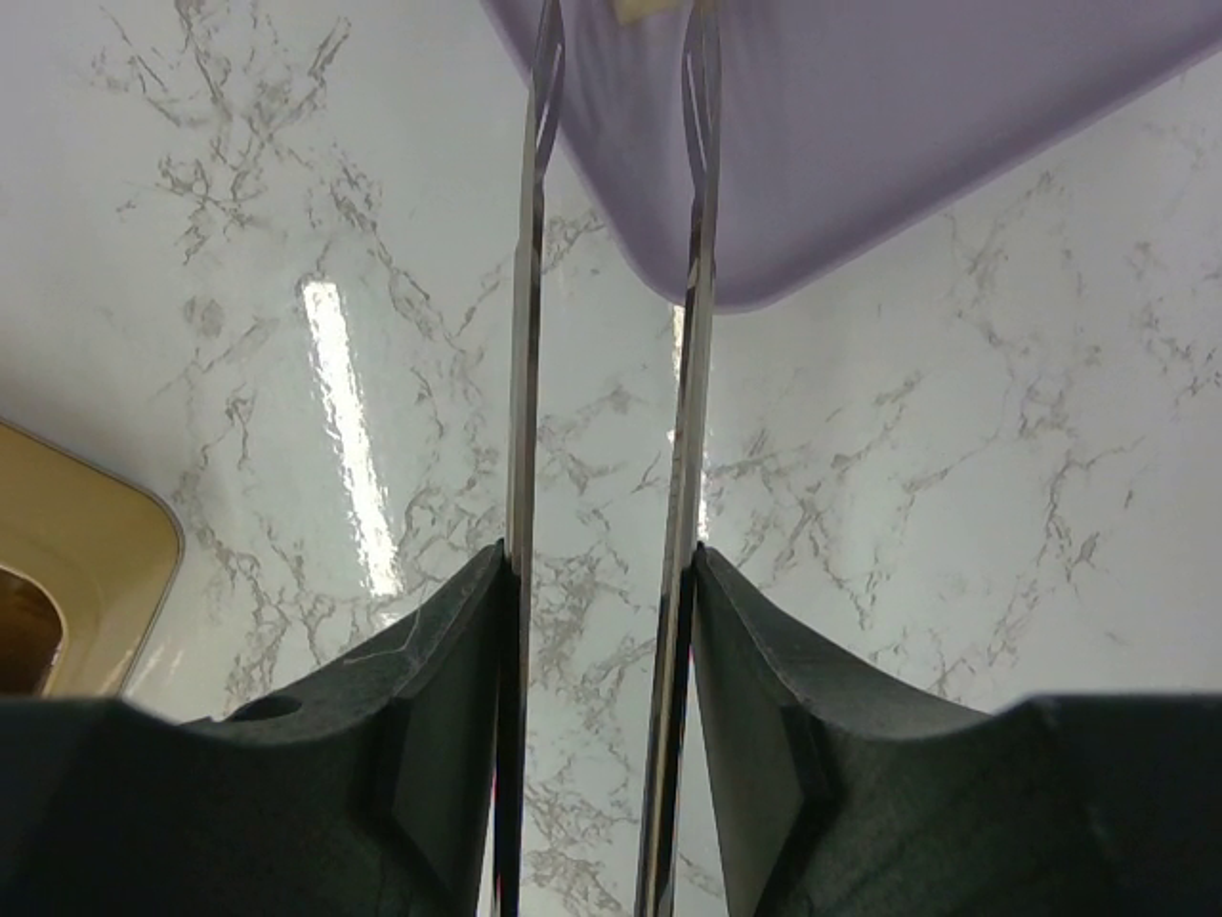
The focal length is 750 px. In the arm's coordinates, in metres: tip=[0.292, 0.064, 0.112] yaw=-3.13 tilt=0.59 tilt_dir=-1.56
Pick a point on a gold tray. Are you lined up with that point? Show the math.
Gold tray: pixel (77, 574)
Going straight down, the gripper lands at: (600, 440)
Offset right in the picture: about -0.146 m
Offset up in the picture: about -0.025 m
Picture right, in the arm's axes = (cos(yaw), sin(yaw)) = (cos(-3.13), sin(-3.13)) = (-1.000, -0.012)
Picture up, in the arm's axes = (-sin(yaw), cos(yaw)) = (0.012, -1.000)
Move = offset right * picture right + offset up * picture up = -0.146 * (-1.000, -0.012) + (-0.025) * (0.012, -1.000) = (0.146, 0.027) m
Target = tip + move = (0.292, 0.064) + (0.146, 0.027) = (0.438, 0.091) m
Distance to move = sqrt(0.146^2 + 0.027^2) = 0.148 m
Lined up (within 0.02 m)? 0.148 >= 0.02, so no
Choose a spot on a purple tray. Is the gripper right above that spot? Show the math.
Purple tray: pixel (860, 134)
Going straight down, the gripper lands at: (600, 440)
Offset right in the picture: about 0.076 m
Offset up in the picture: about 0.093 m
Picture right, in the arm's axes = (cos(yaw), sin(yaw)) = (cos(-3.13), sin(-3.13)) = (-1.000, -0.012)
Picture up, in the arm's axes = (-sin(yaw), cos(yaw)) = (0.012, -1.000)
Move = offset right * picture right + offset up * picture up = 0.076 * (-1.000, -0.012) + 0.093 * (0.012, -1.000) = (-0.075, -0.094) m
Target = tip + move = (0.292, 0.064) + (-0.075, -0.094) = (0.217, -0.030) m
Distance to move = sqrt((-0.075)^2 + (-0.094)^2) = 0.120 m
Lined up (within 0.02 m)? 0.120 >= 0.02, so no
